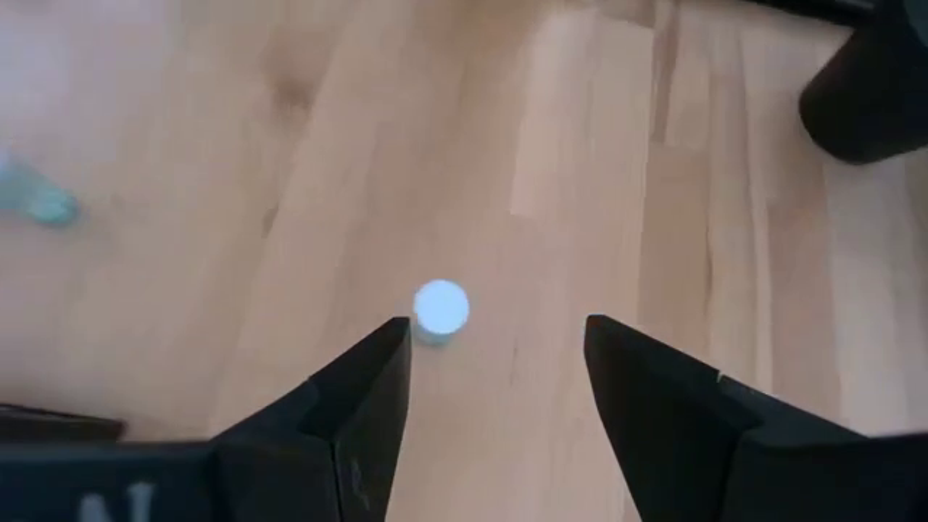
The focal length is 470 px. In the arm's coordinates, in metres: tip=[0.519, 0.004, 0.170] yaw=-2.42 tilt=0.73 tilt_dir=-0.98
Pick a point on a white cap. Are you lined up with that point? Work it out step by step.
White cap: pixel (440, 306)
Spot straight below the gripper: (446, 398)
Offset right in the picture ≈ -0.008 m
Offset up in the picture ≈ 0.038 m
Picture right, in the arm's axes = (cos(yaw), sin(yaw)) = (cos(-2.42), sin(-2.42)) = (-0.751, -0.661)
Picture up, in the arm's axes = (-sin(yaw), cos(yaw)) = (0.661, -0.751)
Move = offset right × picture right + offset up × picture up = -0.008 × (-0.751, -0.661) + 0.038 × (0.661, -0.751) = (0.031, -0.023) m
Target = tip + move = (0.519, 0.004) + (0.031, -0.023) = (0.550, -0.019) m
Length of the move = √(0.031² + (-0.023)²) = 0.039 m
Lined up (within 0.02 m)? 0.039 ≥ 0.02, so no
